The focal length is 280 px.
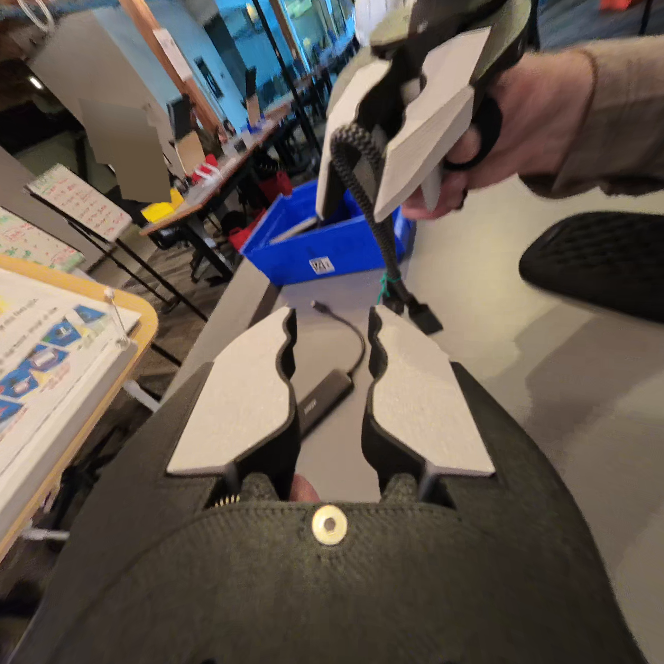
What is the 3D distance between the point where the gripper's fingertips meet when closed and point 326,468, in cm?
22.2

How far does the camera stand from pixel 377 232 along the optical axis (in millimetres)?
144

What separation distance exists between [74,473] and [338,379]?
187.1 centimetres

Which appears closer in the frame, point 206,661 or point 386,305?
point 206,661

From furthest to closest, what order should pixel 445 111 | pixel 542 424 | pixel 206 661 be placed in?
1. pixel 542 424
2. pixel 445 111
3. pixel 206 661

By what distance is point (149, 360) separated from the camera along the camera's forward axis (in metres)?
2.397

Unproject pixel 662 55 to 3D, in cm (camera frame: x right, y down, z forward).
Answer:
(20.3, -17.0, 17.2)

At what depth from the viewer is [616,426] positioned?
219 mm

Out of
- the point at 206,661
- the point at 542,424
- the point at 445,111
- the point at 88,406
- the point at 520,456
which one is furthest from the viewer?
the point at 88,406

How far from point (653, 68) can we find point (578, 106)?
41mm

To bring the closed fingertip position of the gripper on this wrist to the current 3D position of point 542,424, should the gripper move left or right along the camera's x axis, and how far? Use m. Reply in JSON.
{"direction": "right", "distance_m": 0.182}

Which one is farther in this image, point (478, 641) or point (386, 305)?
point (386, 305)

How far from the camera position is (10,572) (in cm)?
153.4

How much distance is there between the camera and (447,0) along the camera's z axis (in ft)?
0.473

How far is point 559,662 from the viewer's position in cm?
3.6

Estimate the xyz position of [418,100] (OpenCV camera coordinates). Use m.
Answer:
(0.037, -0.098, 0.118)

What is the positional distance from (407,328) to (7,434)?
0.345 m

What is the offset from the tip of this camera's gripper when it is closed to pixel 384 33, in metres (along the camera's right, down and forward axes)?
(0.029, -0.157, 0.014)

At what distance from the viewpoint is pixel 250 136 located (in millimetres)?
2994

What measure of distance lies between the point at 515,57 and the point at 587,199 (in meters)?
0.355

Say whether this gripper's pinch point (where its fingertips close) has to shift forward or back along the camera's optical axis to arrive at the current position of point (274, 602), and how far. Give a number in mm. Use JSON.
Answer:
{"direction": "back", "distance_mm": 102}

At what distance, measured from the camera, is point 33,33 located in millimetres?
4569

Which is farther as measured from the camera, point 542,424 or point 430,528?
point 542,424

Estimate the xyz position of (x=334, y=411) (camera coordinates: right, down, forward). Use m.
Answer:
(0.004, 0.097, 0.338)

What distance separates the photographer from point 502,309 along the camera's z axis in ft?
1.072

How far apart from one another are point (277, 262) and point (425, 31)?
1.338 ft

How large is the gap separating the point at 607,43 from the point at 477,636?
314mm
